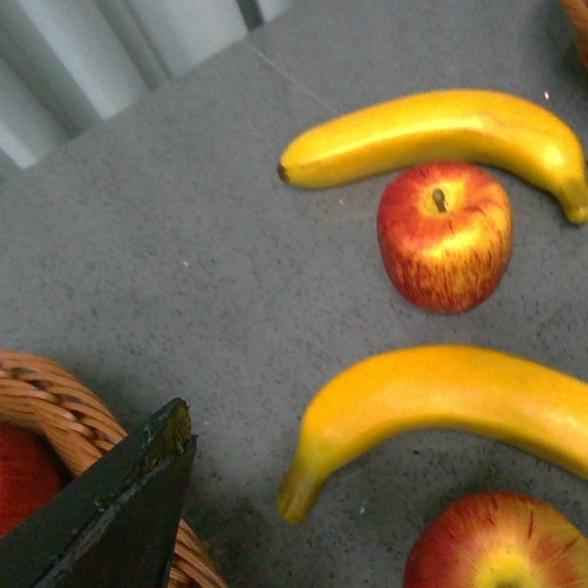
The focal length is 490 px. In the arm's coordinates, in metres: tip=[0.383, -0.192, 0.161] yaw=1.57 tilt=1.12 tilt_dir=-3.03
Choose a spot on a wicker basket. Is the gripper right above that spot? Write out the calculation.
Wicker basket: at (26, 391)
Spot straight below the gripper: (422, 522)
Error right in the image ~ -0.161 m
Error up in the image ~ 0.043 m
Image right, in the arm's axes = (cos(yaw), sin(yaw)) = (cos(1.57), sin(1.57)) = (0.001, 1.000)
Image up, in the arm's axes = (-sin(yaw), cos(yaw)) = (-1.000, 0.001)
Move = error right * image right + error up * image up = -0.161 * (0.001, 1.000) + 0.043 * (-1.000, 0.001) = (-0.043, -0.161) m
New position = tip + move = (0.383, -0.192) + (-0.043, -0.161) = (0.340, -0.353) m
Length of the move = sqrt((-0.043)**2 + (-0.161)**2) = 0.167 m
Lined up (within 0.02 m)? 0.167 >= 0.02, so no
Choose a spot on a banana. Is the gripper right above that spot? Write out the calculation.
Banana: at (483, 128)
Spot straight below the gripper: (422, 522)
Error right in the image ~ 0.055 m
Error up in the image ~ 0.206 m
Image right, in the arm's axes = (cos(yaw), sin(yaw)) = (cos(1.57), sin(1.57)) = (0.001, 1.000)
Image up, in the arm's axes = (-sin(yaw), cos(yaw)) = (-1.000, 0.001)
Move = error right * image right + error up * image up = 0.055 * (0.001, 1.000) + 0.206 * (-1.000, 0.001) = (-0.206, 0.055) m
New position = tip + move = (0.383, -0.192) + (-0.206, 0.055) = (0.177, -0.137) m
Length of the move = sqrt((-0.206)**2 + 0.055**2) = 0.213 m
Lined up (within 0.02 m)? 0.213 >= 0.02, so no
